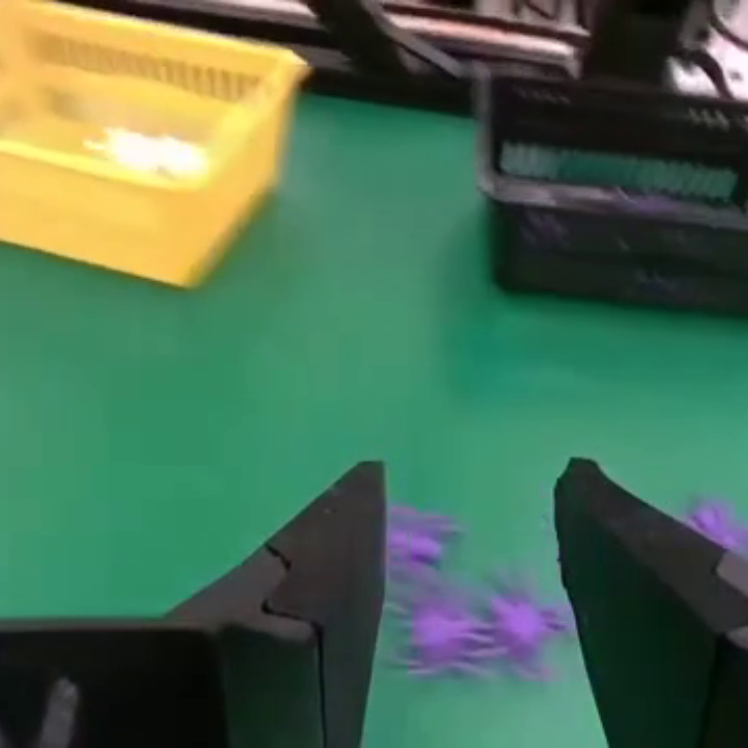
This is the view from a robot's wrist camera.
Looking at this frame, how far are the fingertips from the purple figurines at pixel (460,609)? 0.093 m.
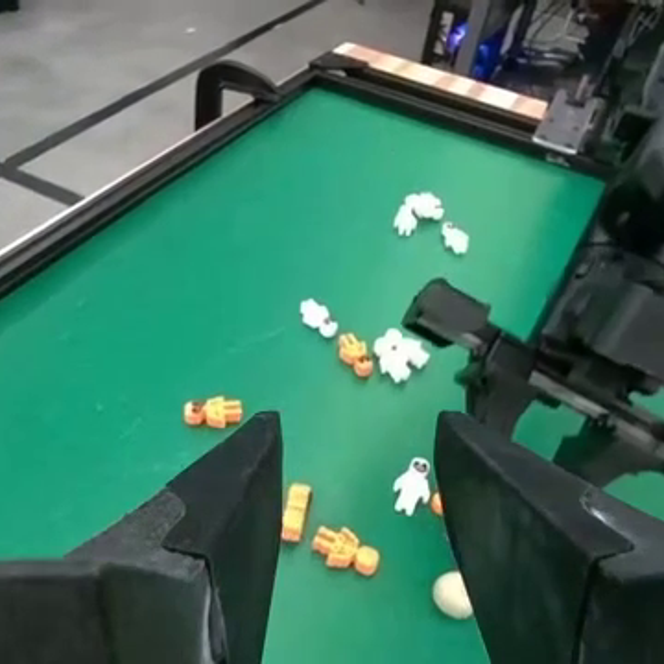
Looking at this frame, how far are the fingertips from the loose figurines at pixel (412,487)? 0.262 m.
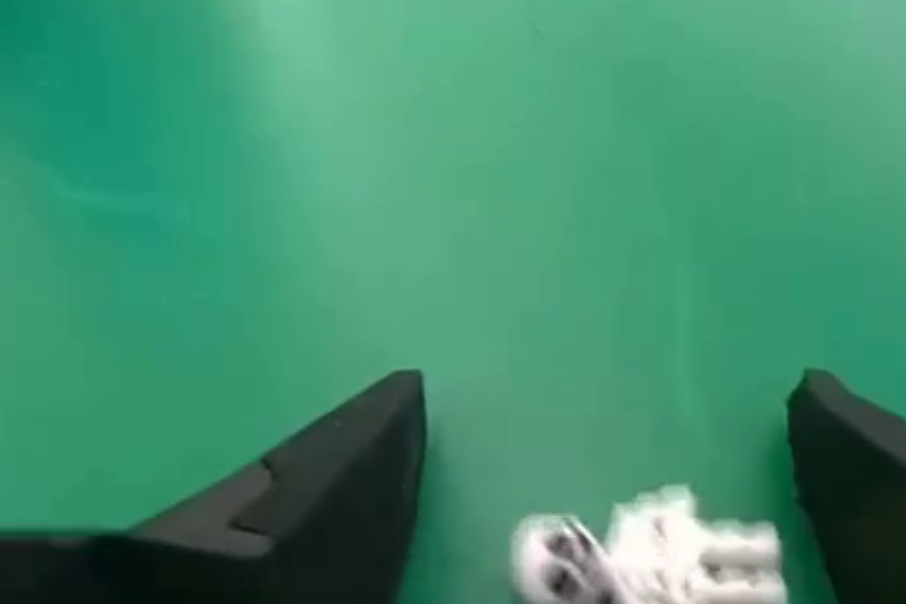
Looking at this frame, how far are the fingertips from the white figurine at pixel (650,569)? 0.024 m.
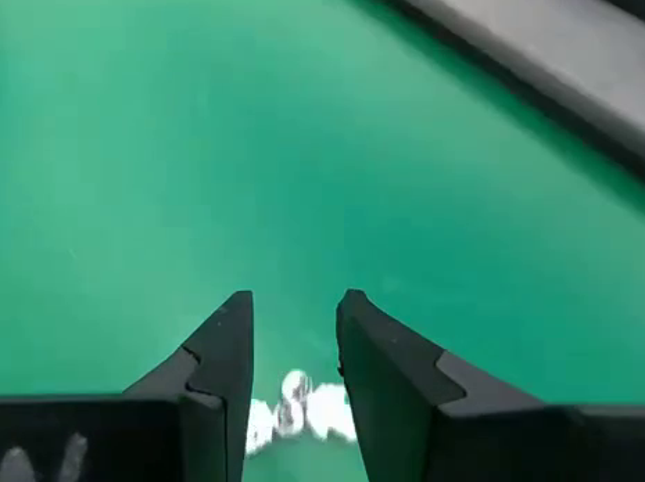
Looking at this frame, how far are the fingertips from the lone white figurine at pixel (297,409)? 0.104 m.
